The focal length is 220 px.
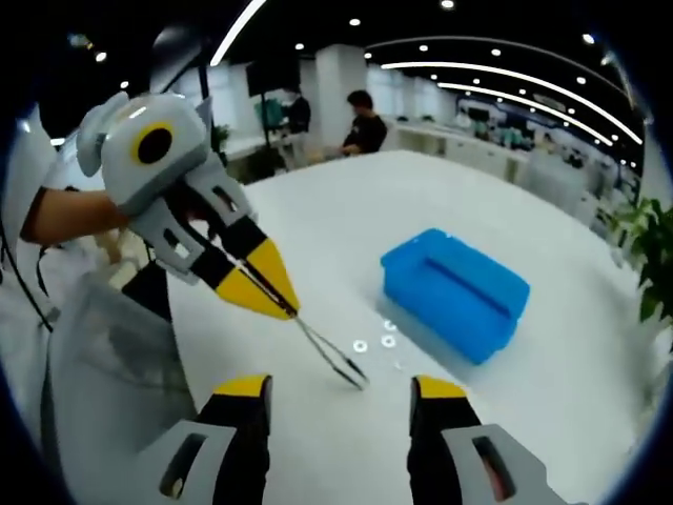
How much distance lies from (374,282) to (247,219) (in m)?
0.210

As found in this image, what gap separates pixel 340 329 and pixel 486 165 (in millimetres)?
2478

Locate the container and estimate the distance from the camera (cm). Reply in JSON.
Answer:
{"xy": [459, 290], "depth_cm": 27.6}

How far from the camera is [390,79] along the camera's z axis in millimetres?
3412

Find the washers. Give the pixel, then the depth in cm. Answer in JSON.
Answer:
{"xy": [362, 344], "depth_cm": 23.1}

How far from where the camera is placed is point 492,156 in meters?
1.689

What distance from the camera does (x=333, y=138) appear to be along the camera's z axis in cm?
328.7

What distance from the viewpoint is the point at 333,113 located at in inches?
117.83

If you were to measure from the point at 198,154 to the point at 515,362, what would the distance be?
0.355m

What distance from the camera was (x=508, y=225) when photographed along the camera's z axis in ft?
1.382

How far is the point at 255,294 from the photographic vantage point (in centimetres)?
12.6

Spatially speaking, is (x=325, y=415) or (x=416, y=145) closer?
(x=325, y=415)

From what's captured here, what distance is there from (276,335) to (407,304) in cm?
15.9

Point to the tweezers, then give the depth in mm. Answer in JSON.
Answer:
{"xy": [351, 365], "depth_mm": 198}

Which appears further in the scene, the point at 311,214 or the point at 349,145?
the point at 349,145

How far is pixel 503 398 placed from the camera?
6.15 inches

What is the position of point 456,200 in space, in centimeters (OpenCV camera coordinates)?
(31.4, -18.1, 51.9)

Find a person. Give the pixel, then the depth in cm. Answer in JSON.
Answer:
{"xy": [366, 122], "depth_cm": 159.3}

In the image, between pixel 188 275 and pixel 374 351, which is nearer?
pixel 188 275

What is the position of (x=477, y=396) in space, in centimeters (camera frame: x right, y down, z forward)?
(14.0, 13.0, 16.6)

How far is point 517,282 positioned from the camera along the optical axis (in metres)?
0.215
